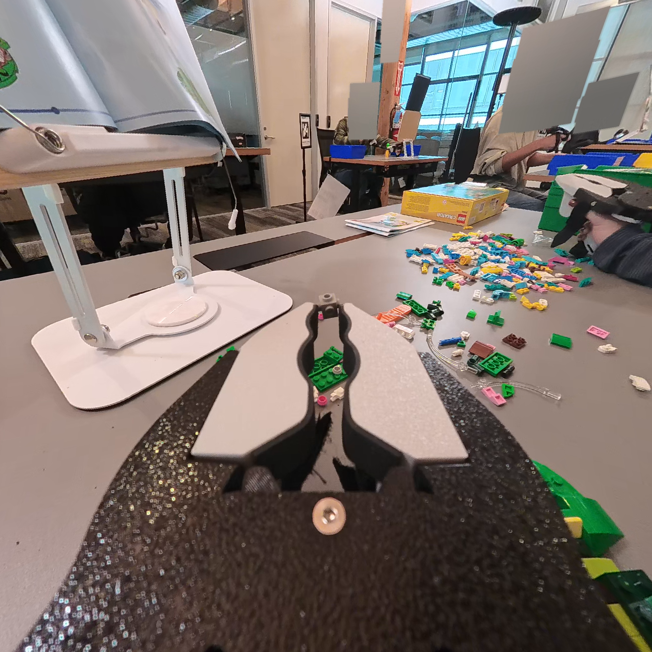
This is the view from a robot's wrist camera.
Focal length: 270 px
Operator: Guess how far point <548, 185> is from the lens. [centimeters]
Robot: about 189.1 cm
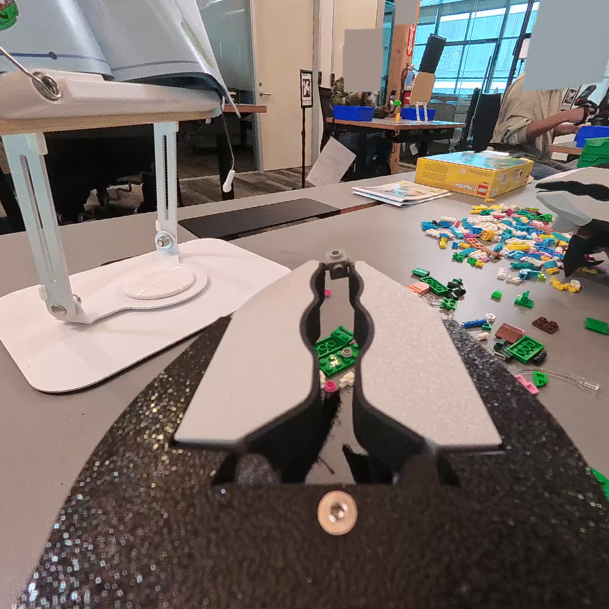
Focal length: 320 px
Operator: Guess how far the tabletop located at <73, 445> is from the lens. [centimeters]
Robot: about 19.0 cm
